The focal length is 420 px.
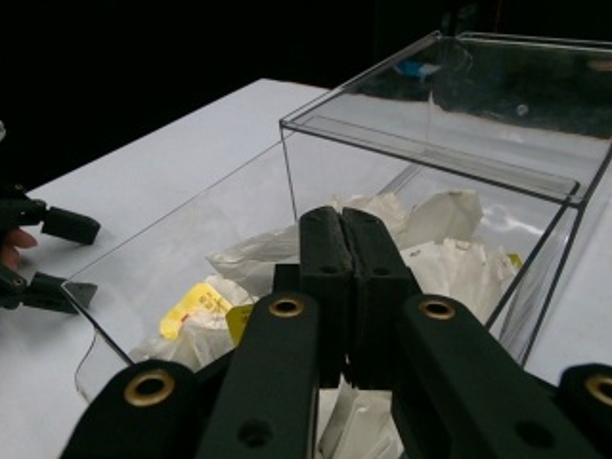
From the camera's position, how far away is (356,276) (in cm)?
8.4

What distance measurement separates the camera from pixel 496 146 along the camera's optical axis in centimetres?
36.0

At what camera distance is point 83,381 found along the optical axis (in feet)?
0.455

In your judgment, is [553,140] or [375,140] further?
[553,140]

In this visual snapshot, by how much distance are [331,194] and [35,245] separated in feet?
0.833

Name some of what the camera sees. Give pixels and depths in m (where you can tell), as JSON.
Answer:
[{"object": "box", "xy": [473, 157]}, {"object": "wrappers", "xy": [438, 234], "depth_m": 0.199}]

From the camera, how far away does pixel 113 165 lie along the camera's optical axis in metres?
0.473

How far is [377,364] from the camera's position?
0.082 metres

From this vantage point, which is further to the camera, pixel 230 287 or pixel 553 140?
pixel 553 140

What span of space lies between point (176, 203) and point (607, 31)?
150.8 centimetres

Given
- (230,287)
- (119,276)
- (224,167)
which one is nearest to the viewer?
(119,276)

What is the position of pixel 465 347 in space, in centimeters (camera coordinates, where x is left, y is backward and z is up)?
(-2.4, -6.2, -1.8)

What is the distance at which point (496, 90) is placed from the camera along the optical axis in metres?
0.327

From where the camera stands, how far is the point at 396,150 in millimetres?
194

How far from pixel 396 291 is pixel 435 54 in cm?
31.1

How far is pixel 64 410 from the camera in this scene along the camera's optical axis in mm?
236

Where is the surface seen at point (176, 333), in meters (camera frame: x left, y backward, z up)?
(0.061, -0.196, -0.049)

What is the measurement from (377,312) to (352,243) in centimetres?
2.1
